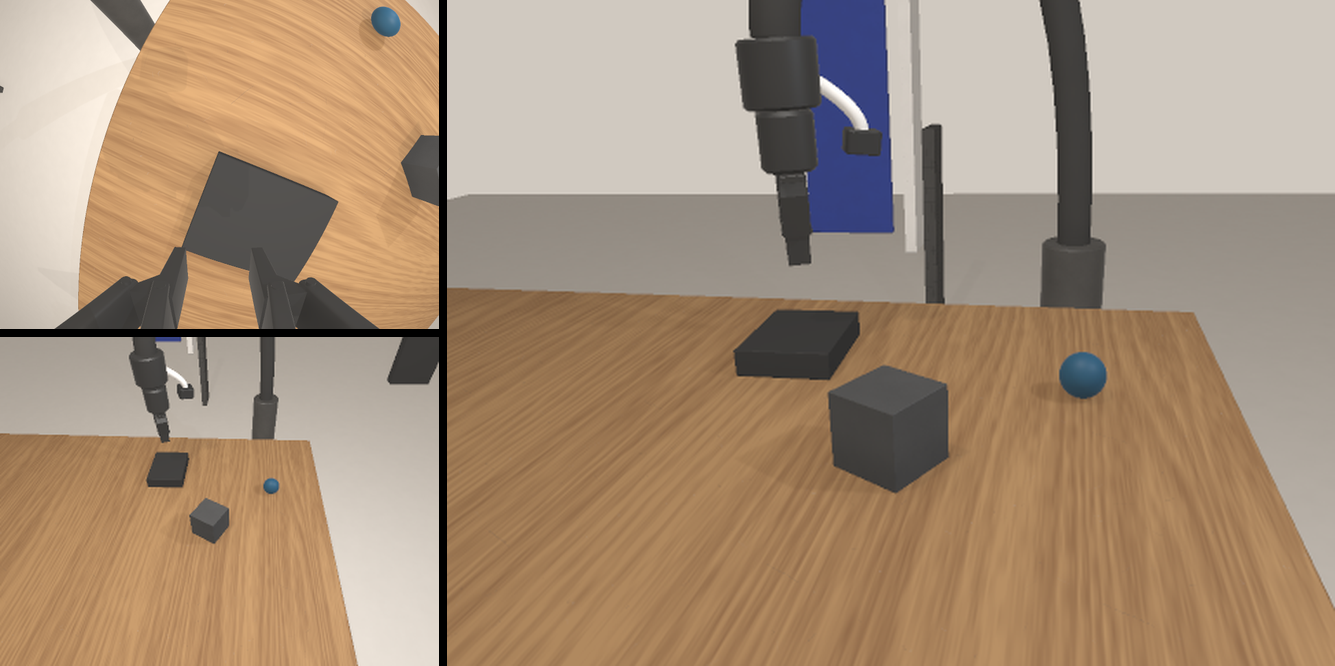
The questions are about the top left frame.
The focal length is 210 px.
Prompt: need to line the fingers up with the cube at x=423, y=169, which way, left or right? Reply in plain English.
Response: Horizontally, the cube at x=423, y=169 is offset from the gripper to the right.

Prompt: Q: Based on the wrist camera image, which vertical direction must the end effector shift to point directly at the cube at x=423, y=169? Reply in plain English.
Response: To point straight at the cube at x=423, y=169, the robot's hand shifts in its camera picture up.

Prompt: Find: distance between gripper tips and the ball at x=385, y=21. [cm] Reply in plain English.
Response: The ball at x=385, y=21 lies roughly 29.2 cm from the fingertips.

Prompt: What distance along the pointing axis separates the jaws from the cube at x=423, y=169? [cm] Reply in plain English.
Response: The cube at x=423, y=169 lies ahead of the gripper tips, along the gripper axis, by 5.0 cm.

